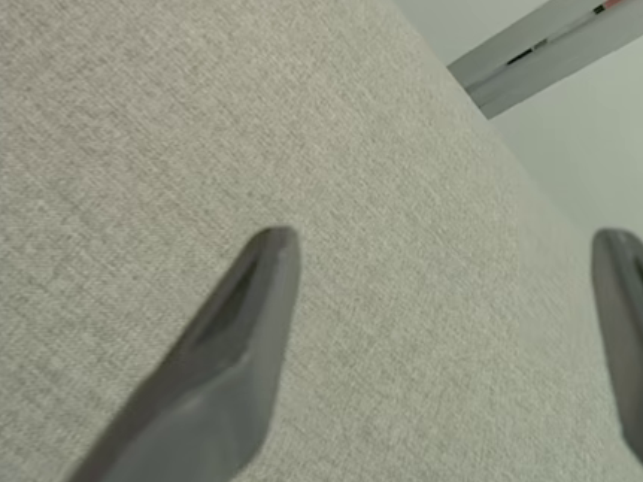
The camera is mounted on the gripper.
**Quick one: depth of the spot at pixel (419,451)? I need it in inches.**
The depth is 9.6 in.

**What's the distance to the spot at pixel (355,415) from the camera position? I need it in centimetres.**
Roughly 22.9 cm from the viewpoint.

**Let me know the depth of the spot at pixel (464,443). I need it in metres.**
0.262 m.

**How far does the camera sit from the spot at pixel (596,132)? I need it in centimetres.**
71.6 cm from the camera.

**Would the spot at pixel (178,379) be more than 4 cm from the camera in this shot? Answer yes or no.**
Yes

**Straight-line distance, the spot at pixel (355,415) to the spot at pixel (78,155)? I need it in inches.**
Around 4.4 in.

